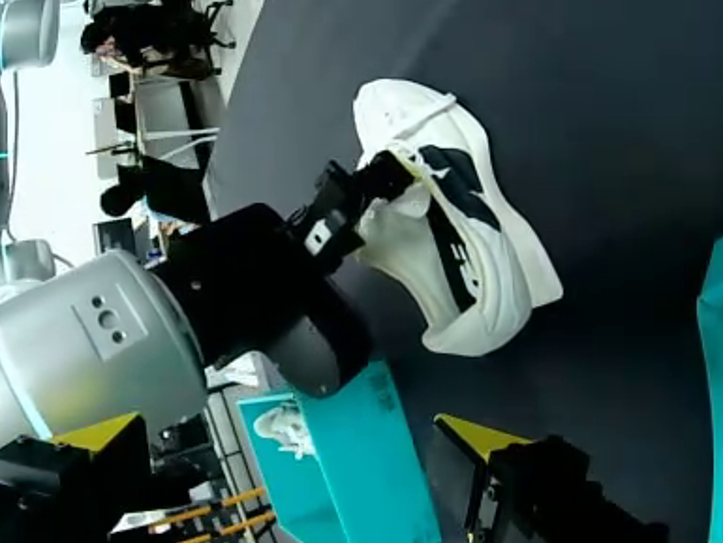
Tell me the distance from the camera to the point at (x=288, y=188). Round it.
=> Approx. 68 centimeters
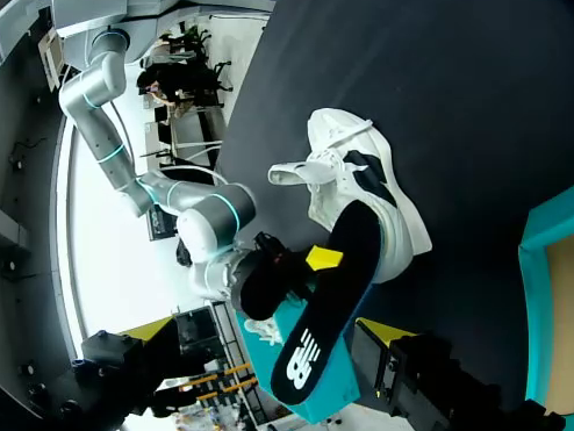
Tell me the distance from the camera to the point at (x=198, y=281). Round it.
=> Approx. 47 centimeters
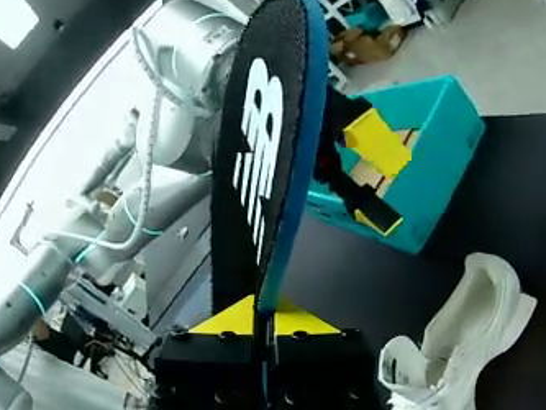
Tell me the distance from the camera to the point at (x=476, y=51). Round it.
=> Approx. 205 centimeters
